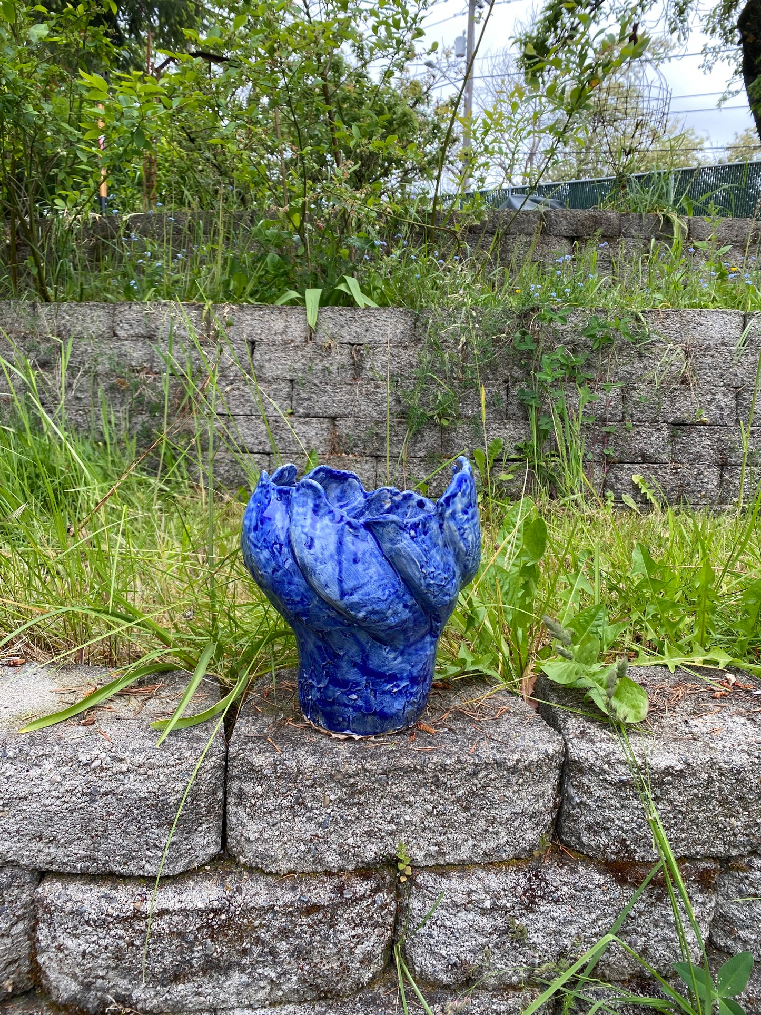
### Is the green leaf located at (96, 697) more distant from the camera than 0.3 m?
yes

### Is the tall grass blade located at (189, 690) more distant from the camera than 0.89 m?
no

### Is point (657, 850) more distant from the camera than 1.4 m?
no

